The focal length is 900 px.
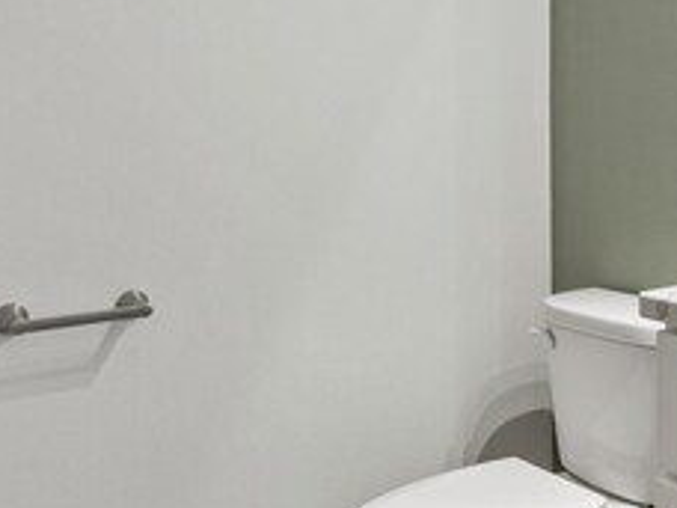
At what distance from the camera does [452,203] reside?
1869 mm

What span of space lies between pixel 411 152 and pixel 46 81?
64cm

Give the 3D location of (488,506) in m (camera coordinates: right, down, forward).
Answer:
(0.24, 0.40, 1.46)

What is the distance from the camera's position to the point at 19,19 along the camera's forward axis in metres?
1.51

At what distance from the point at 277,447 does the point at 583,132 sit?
865mm

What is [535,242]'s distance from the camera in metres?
1.98

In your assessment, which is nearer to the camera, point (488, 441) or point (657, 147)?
point (657, 147)

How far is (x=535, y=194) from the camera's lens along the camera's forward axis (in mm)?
1967

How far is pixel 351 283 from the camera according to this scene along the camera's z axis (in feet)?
5.87

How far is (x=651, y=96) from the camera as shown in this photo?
167 cm

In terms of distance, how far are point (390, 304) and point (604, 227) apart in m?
0.47

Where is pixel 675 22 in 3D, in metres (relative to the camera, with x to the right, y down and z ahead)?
(0.64, -0.44, 1.60)

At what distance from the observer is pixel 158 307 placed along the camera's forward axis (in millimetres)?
1648

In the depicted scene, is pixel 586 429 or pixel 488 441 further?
pixel 488 441

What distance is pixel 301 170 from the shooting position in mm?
1722

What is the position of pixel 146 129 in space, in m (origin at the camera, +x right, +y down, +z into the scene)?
(-0.30, -0.21, 1.61)

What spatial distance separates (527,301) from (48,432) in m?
0.94

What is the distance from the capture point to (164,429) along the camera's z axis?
167cm

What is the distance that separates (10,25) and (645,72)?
109 centimetres

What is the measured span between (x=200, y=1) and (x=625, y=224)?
2.95ft
